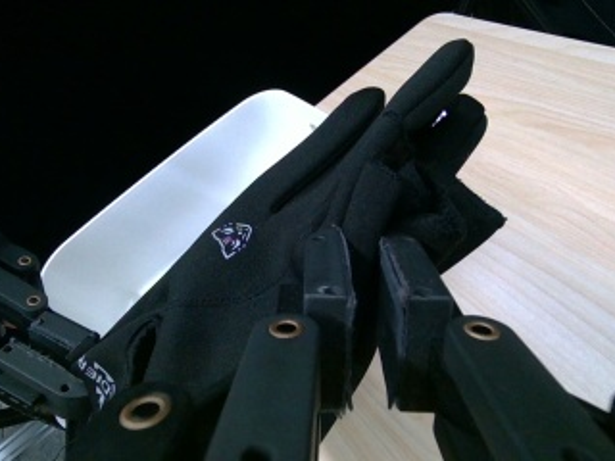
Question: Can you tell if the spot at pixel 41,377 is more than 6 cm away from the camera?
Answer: Yes

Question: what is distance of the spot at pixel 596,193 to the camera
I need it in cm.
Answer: 30.8

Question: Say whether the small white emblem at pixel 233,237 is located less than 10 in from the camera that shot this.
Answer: Yes

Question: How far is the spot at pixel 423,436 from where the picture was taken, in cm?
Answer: 26.1

